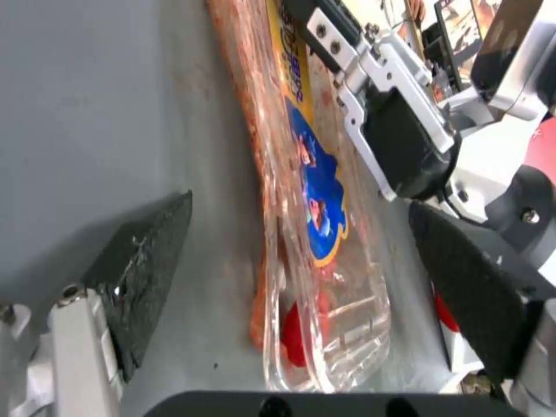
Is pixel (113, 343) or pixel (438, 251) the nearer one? Pixel (113, 343).
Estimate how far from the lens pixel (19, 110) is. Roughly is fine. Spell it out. Ninety millimetres.
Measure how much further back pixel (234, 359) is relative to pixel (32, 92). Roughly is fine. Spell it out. Thirty-six millimetres.
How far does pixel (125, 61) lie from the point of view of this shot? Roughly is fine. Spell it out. One hundred twenty-three millimetres.
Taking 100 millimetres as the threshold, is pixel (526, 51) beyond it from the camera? Yes.
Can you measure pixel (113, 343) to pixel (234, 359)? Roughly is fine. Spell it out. Sixty-six millimetres.
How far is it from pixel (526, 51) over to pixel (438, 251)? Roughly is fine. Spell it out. One hundred three millimetres.
